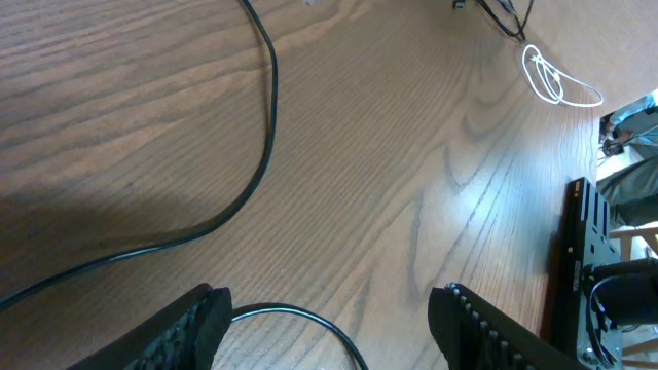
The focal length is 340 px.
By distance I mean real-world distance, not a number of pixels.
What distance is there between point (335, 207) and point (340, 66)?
0.522 feet

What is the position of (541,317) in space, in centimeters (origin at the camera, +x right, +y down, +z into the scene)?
(22.2, 14.0, 35.1)

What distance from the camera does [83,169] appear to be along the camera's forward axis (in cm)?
19.4

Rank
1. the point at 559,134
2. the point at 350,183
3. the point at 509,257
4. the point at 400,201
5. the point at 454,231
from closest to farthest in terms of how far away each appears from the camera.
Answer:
1. the point at 350,183
2. the point at 400,201
3. the point at 454,231
4. the point at 509,257
5. the point at 559,134

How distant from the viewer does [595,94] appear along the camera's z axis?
2.387 ft

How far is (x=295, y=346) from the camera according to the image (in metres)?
0.21

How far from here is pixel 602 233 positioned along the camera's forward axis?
1.439 feet

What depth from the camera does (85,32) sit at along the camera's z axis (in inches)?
8.93

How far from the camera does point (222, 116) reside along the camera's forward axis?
25.4 cm

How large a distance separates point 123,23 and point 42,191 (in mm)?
138

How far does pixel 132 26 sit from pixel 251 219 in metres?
0.17

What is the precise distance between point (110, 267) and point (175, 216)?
44mm

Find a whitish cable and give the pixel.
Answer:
(556, 83)

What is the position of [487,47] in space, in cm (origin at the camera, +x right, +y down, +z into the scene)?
(26.2, -23.1, 55.6)

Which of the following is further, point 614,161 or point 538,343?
point 614,161

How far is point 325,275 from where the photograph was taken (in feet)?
0.80

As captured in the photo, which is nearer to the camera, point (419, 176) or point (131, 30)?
point (131, 30)

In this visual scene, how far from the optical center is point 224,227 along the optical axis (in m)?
0.22

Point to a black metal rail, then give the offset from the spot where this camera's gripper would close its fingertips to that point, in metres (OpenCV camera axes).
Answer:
[584,256], offset (0.294, 0.049, 0.287)
